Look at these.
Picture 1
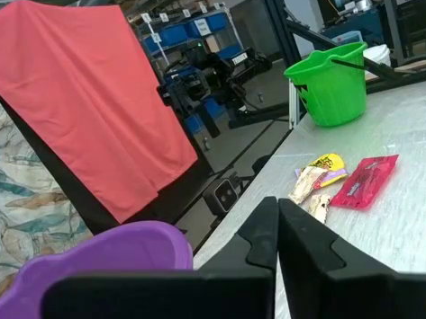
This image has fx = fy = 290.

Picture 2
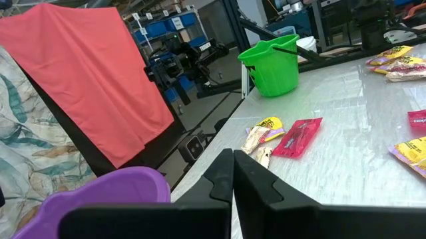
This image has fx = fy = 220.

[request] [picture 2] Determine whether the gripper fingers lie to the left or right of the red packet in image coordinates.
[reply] Left
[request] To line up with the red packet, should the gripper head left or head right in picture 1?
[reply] Right
